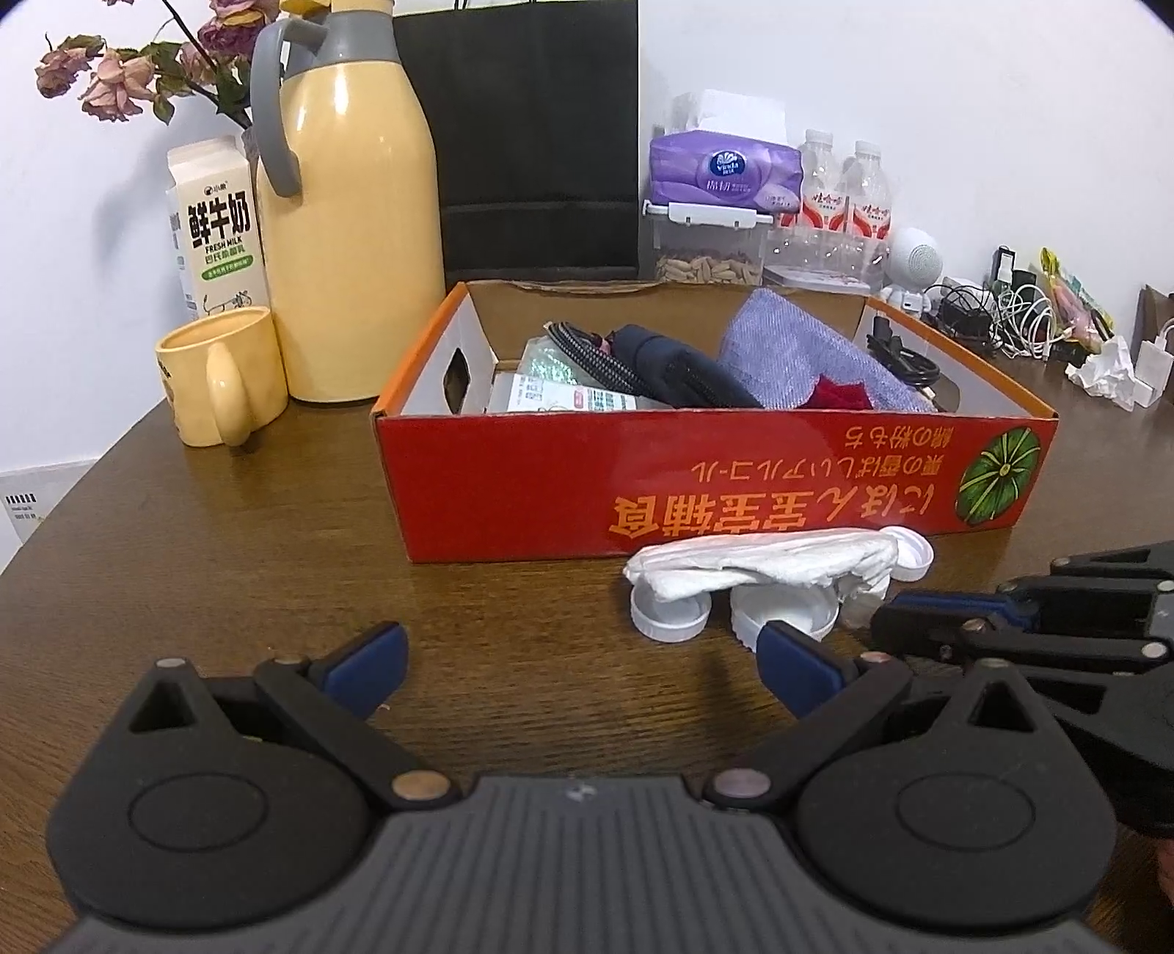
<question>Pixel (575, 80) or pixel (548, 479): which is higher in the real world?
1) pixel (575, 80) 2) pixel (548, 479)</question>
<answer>1) pixel (575, 80)</answer>
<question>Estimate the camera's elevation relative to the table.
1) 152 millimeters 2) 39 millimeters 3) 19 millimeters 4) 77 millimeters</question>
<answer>1) 152 millimeters</answer>
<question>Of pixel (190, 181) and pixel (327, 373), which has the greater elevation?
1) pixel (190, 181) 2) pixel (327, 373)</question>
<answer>1) pixel (190, 181)</answer>
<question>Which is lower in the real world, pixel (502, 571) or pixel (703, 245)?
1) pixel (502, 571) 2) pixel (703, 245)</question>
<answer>1) pixel (502, 571)</answer>
